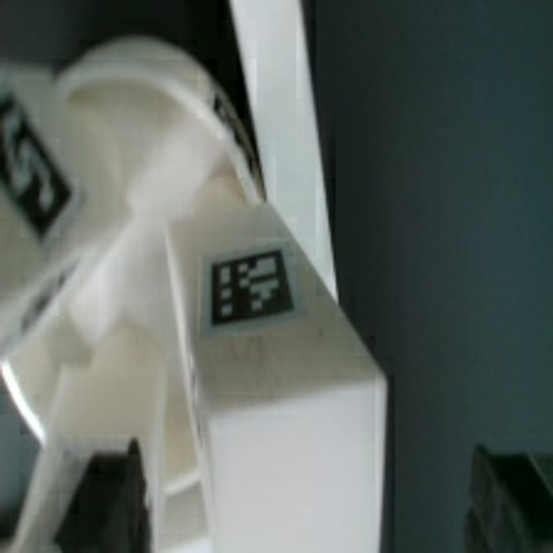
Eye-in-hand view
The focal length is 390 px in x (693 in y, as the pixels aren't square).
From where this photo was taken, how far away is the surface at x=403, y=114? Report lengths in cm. 16.6
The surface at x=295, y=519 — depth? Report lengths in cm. 8.2
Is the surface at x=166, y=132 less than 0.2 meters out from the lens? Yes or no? Yes
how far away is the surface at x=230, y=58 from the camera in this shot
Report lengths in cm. 15.4
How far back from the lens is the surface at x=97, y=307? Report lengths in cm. 16.4
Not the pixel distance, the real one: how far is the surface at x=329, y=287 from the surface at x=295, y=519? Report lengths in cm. 7.1
